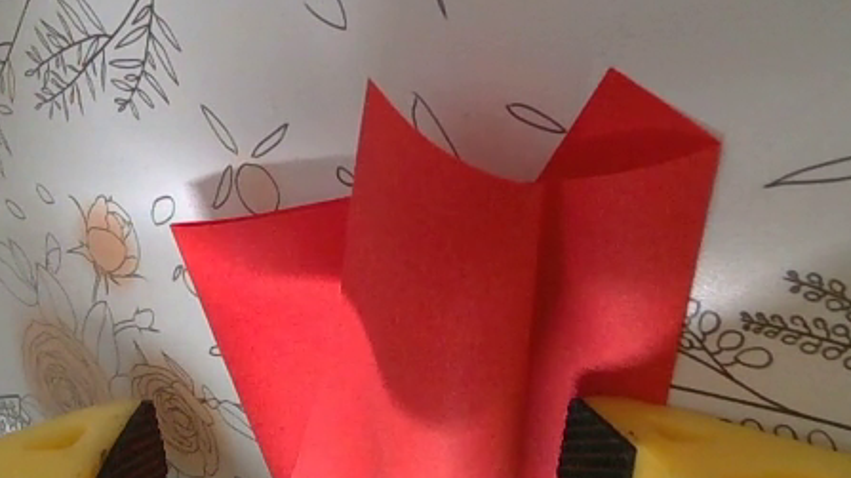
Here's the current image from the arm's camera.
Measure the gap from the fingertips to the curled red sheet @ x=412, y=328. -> 1.4cm.
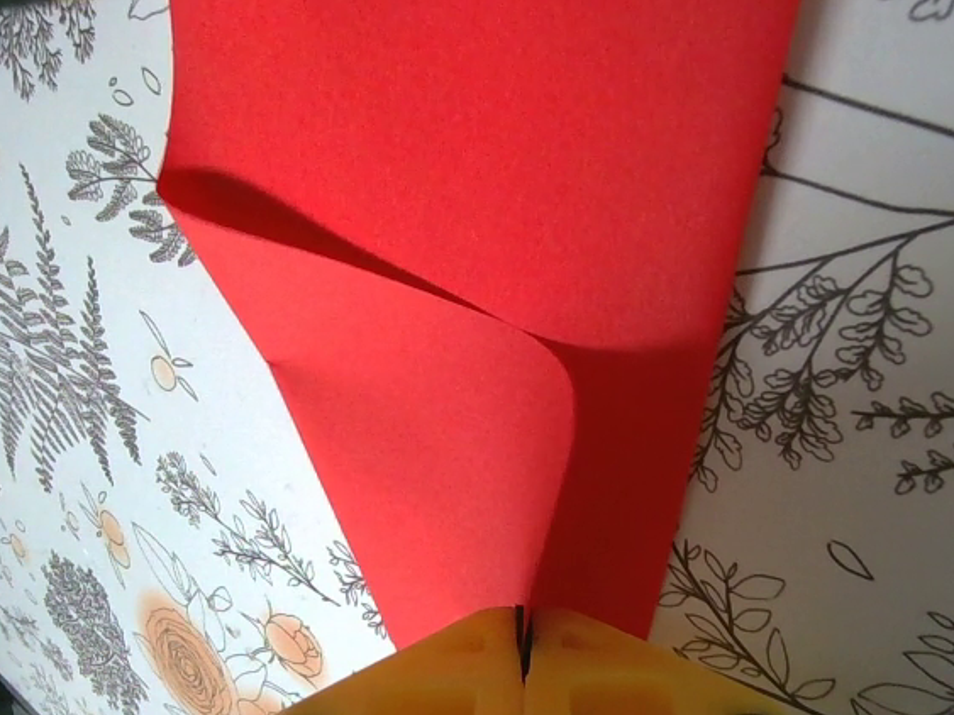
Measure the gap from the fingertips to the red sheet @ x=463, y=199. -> 6.1cm.
